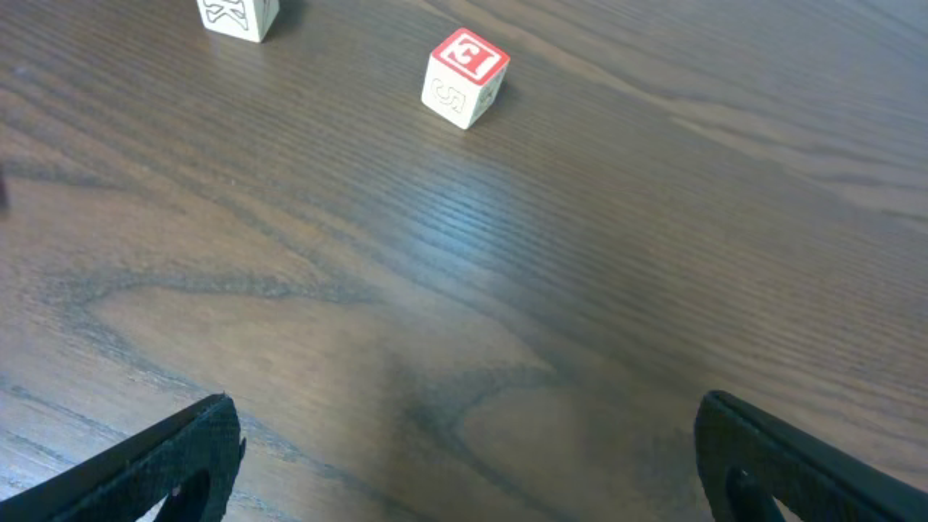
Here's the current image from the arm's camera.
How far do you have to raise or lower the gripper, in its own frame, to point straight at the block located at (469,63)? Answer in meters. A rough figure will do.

up 0.06 m

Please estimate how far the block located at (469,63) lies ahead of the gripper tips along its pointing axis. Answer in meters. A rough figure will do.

approximately 0.17 m

